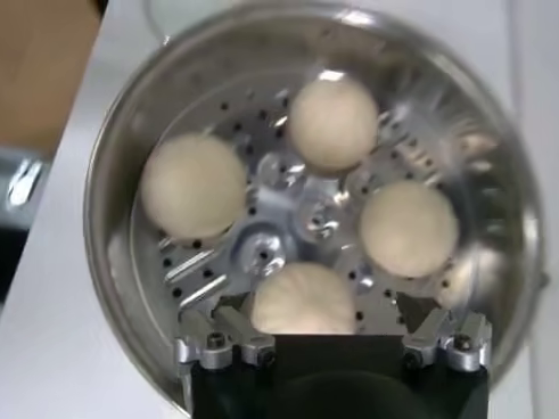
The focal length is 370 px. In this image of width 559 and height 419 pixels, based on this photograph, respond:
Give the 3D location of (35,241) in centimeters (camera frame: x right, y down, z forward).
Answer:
(-26.0, 3.5, 41.9)

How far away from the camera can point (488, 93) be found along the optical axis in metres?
0.262

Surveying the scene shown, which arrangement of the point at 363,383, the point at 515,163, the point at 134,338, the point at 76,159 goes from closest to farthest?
the point at 363,383, the point at 134,338, the point at 515,163, the point at 76,159

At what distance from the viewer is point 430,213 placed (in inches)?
10.05

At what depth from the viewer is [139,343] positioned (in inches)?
8.01

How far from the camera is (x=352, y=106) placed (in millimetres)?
276

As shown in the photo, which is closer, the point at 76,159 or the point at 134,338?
the point at 134,338

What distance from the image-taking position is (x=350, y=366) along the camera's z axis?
0.142m

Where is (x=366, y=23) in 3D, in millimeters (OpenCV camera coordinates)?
(66, -141, 277)

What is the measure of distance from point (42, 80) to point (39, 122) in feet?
0.521

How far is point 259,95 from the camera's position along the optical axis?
0.323 metres

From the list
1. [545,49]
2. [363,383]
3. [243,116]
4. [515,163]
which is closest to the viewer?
[363,383]

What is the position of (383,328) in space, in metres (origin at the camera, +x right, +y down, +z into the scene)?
(0.080, 0.091, 0.279)

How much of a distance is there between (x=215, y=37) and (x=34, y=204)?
0.873 m

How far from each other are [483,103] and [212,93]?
0.696 ft

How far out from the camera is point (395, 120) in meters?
0.327

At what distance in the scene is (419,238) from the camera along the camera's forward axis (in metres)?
0.256

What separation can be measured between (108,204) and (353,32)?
0.709 feet

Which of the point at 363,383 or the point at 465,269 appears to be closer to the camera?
the point at 363,383

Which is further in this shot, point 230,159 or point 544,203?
point 544,203

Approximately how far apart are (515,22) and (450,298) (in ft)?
1.769

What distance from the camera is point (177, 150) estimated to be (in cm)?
24.7

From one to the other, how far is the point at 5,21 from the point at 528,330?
1703 millimetres
